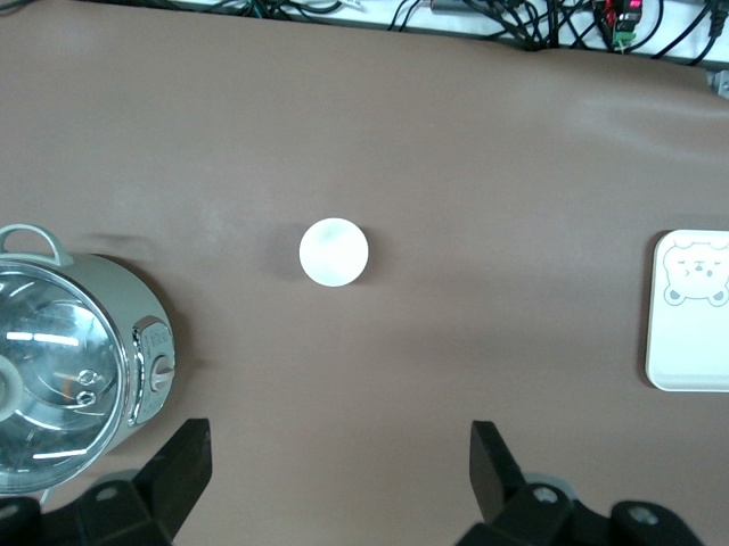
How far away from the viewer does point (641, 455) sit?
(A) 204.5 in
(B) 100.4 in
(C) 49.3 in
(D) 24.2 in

(D)

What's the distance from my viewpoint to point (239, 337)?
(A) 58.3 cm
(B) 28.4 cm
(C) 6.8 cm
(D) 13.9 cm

(A)

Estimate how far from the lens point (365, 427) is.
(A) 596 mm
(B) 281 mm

(A)

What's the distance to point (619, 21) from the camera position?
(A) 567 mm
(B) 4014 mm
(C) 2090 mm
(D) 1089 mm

(A)

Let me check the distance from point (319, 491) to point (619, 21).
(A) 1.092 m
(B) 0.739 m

(B)

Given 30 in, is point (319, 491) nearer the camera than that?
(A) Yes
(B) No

(A)

